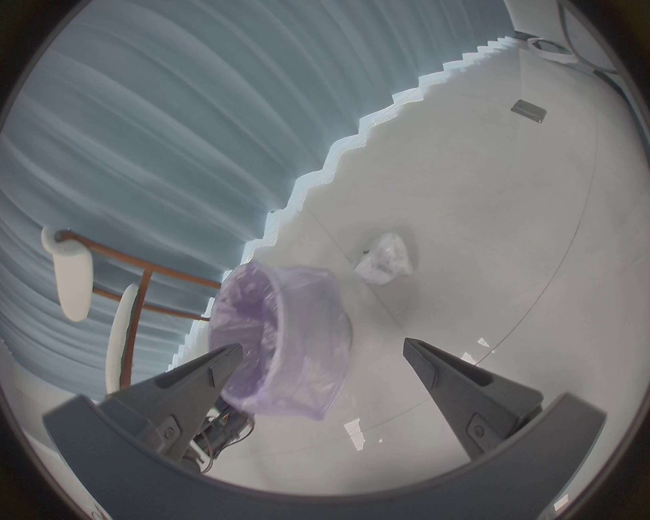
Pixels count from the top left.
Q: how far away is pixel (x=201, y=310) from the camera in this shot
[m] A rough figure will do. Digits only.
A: 0.82
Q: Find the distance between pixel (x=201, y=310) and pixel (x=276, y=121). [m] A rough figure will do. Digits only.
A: 0.96
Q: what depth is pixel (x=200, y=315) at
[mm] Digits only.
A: 808
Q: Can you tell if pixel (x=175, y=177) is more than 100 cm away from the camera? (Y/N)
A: N.
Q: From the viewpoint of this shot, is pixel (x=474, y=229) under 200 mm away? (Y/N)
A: N.
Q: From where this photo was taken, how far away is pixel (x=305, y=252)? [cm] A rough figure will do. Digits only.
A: 57
